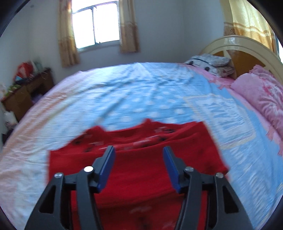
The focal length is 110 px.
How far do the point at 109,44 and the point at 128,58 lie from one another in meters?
0.442

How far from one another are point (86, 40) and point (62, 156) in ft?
7.069

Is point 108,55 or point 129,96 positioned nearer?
point 129,96

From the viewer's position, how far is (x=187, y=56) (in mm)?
1612

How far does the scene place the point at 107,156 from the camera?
9.2 cm

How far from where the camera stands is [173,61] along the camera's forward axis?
1778 mm

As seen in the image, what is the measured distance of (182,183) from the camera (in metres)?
0.067

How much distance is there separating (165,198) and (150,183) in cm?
3.9

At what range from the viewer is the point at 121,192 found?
147mm

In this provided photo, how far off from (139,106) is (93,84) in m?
0.417

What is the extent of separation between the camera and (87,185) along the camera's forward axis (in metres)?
0.054

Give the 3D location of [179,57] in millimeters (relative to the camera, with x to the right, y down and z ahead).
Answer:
(804, -1229, 1728)

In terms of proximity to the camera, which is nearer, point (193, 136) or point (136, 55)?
point (193, 136)

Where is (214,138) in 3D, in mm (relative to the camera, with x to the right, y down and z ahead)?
(214, 50, 245)

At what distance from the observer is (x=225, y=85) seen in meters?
0.545

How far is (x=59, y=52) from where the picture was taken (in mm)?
1362

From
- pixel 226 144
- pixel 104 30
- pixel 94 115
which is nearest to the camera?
pixel 226 144

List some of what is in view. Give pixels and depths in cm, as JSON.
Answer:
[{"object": "smooth cotton-looking bedsheet", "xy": [124, 99], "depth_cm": 43.2}]
